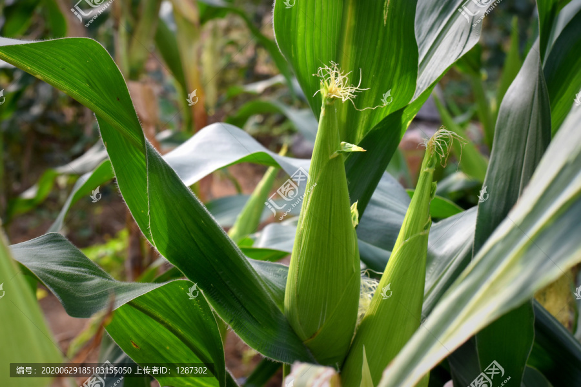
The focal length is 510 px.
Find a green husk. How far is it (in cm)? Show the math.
Location: (325, 249)
Edge pixels: (323, 364), (329, 83)
Apparent size = sqrt((329 - 323)^2 + (364 - 83)^2) = 281 px
Physical size: about 24.0 cm
Distance from the camera = focal length * physical size / apparent size = 510 * 24.0 / 281 = 43.6 cm
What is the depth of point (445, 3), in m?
0.55
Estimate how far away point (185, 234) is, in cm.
43.5
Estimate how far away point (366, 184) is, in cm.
52.3
